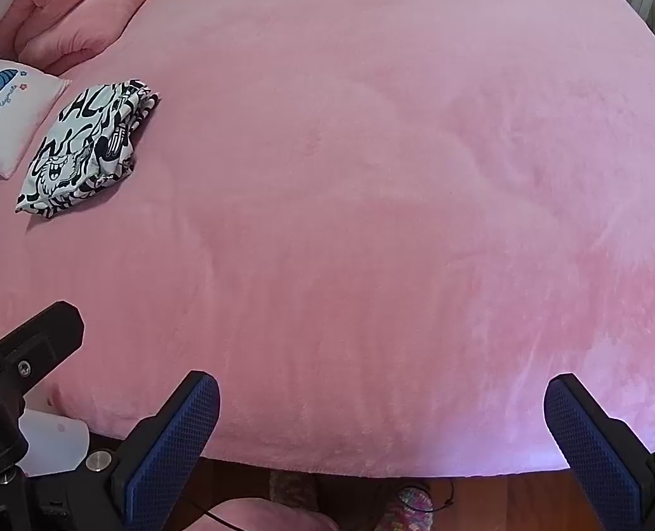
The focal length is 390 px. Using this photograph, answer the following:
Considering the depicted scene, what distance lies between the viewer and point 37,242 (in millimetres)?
616

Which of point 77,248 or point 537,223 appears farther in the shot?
point 77,248

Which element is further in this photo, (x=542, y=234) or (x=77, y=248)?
(x=77, y=248)

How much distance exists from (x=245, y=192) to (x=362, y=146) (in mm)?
169

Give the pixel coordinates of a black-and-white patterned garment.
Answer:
[89, 147]

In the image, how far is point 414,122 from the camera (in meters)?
0.502

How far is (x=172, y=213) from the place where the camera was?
53.6cm

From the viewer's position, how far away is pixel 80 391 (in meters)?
0.455

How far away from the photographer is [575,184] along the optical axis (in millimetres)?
387

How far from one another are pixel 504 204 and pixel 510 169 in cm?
5.2

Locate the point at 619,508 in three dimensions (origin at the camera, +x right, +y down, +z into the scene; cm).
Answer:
(6.5, 5.7, 5.7)

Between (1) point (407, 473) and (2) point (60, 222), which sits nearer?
(1) point (407, 473)

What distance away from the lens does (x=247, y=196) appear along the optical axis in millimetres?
511

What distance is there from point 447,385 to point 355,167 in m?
0.291

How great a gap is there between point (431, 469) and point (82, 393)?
0.468 metres

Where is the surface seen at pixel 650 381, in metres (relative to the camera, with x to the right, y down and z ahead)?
(0.329, 0.122, 0.284)

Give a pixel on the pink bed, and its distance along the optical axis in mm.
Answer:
(396,182), 459 mm

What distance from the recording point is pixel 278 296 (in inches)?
17.13

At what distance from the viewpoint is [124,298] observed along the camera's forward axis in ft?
1.624
